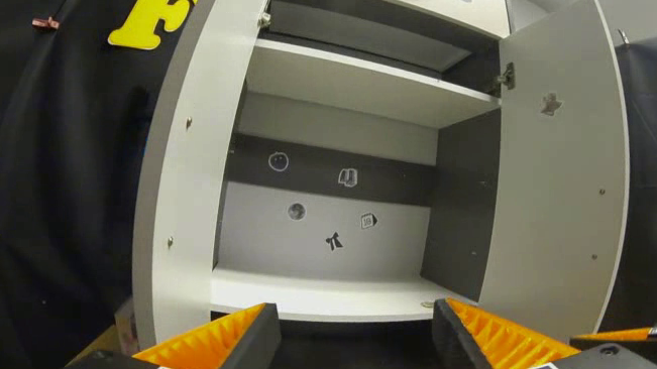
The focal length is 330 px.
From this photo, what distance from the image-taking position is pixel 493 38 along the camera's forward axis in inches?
21.57

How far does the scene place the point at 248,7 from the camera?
1.075ft

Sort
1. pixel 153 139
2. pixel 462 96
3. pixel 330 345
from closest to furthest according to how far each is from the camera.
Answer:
pixel 153 139 < pixel 462 96 < pixel 330 345

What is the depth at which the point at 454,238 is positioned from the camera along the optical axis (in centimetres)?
65.3

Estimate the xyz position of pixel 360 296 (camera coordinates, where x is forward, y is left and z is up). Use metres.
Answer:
(0.567, -0.056, -0.239)

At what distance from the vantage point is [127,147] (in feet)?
2.809

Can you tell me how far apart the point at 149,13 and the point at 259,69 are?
2.249ft

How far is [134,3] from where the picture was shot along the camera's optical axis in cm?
79.6

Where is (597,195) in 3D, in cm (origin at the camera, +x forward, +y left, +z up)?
(30.7, -34.1, -2.6)

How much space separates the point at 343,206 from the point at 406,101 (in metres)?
0.299

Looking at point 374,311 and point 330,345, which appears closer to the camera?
point 374,311

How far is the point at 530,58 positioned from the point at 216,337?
621mm

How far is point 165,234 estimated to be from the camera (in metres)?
0.199

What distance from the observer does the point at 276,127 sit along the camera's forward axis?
70.3cm

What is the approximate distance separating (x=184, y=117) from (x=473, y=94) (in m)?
0.524

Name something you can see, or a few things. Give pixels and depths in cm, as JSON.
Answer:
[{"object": "pale shoe cabinet", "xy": [355, 190], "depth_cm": 74.3}]

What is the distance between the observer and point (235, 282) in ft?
1.791

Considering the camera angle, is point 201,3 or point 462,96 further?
point 462,96
